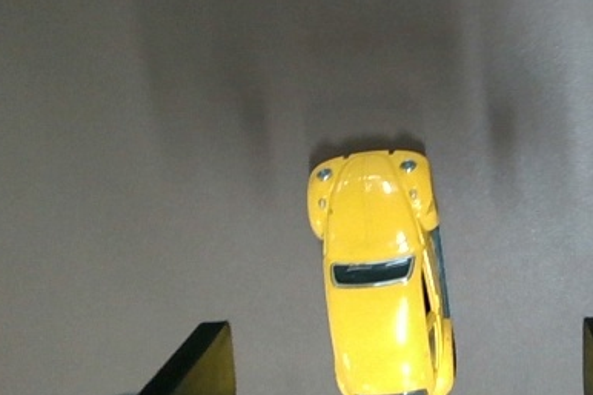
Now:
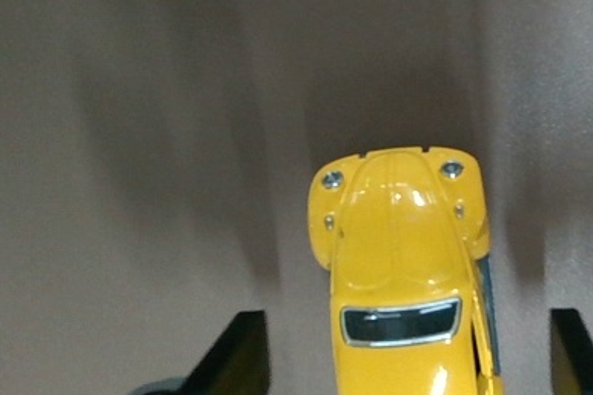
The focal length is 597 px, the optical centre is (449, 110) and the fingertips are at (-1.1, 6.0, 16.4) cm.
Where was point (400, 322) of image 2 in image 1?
[371, 272]
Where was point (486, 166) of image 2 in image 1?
[439, 147]
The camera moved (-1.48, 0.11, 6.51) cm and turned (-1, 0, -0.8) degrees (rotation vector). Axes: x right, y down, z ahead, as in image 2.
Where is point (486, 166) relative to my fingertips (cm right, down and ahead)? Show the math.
Match in image 1: (439, 147)
Lens distortion: small
Corrected for the turn = (439, 147) rotated by (1, 0, 0.8) degrees = (439, 136)
Shift in x = 439 - 486 = -47 px
Pixels from centre = 439 - 449 = -10 px
Depth = (focal length * move right - pixels from centre * move ahead) / shift = (597 * (-1.48) - (-10) * 6.51) / (-47) = (-883.56 - (-65.1)) / (-47) = -818.46 / (-47) = 17.4 cm
Right of the camera = (x - centre x) * depth / focal length = (486 - 449) * 17.4 / 597 = 1.1 cm
Down from the camera = (y - centre y) * depth / focal length = (166 - 110) * 17.4 / 597 = 1.6 cm
From the fingertips = (right, down, depth) - fingertips = (1.1, 1.6, 17.4) - (-1.1, 6.0, 16.4) = (2.2, -4.4, 1.0) cm
Between the fingers? no
